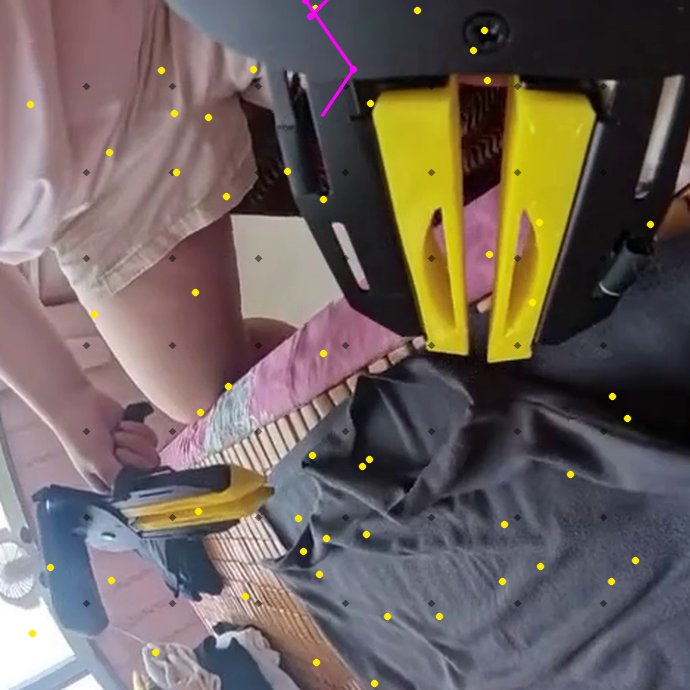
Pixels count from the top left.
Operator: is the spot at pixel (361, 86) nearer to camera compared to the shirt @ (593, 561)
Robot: Yes
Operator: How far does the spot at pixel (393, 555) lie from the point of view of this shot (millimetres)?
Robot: 284 millimeters
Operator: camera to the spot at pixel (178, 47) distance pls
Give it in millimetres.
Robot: 233 millimeters
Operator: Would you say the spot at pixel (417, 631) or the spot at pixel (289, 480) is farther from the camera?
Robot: The spot at pixel (289, 480)
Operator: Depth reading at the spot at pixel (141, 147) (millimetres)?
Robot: 284 millimeters
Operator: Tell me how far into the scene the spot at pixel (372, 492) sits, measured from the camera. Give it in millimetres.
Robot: 251 millimeters
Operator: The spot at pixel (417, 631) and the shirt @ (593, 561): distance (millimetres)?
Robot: 191 millimeters
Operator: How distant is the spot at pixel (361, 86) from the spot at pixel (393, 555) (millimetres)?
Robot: 299 millimeters
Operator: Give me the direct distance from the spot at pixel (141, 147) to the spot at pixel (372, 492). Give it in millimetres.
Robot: 296 millimeters
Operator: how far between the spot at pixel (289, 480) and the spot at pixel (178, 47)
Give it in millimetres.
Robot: 346 millimeters
